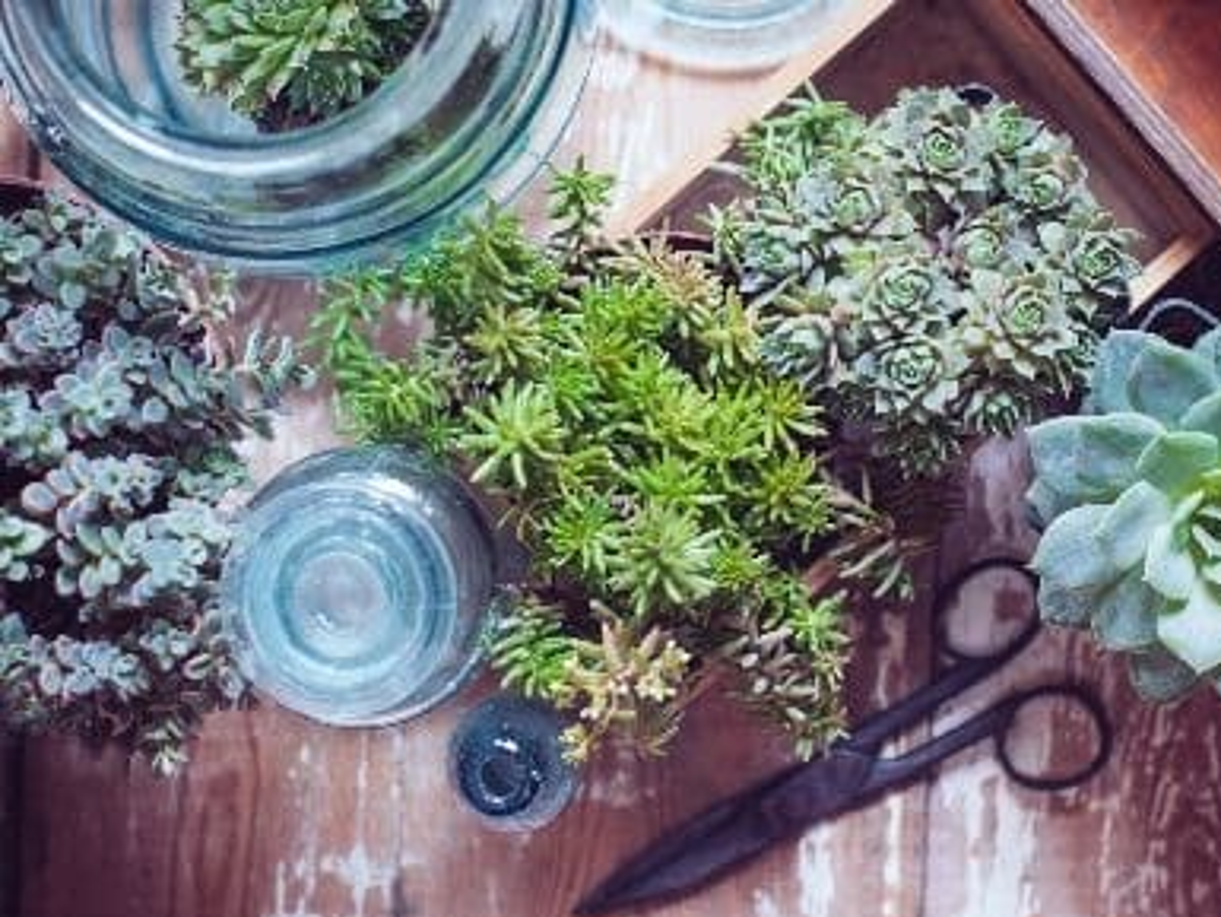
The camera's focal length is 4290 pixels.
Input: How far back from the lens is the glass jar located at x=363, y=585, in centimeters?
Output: 136.6
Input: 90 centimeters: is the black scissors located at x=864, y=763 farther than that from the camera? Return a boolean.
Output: true
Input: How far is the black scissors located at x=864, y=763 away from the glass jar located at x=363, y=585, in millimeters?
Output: 188
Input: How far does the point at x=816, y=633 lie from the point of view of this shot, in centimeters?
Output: 136.5
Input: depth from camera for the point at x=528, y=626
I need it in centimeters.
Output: 136.4
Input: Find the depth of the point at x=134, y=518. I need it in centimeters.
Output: 132.8
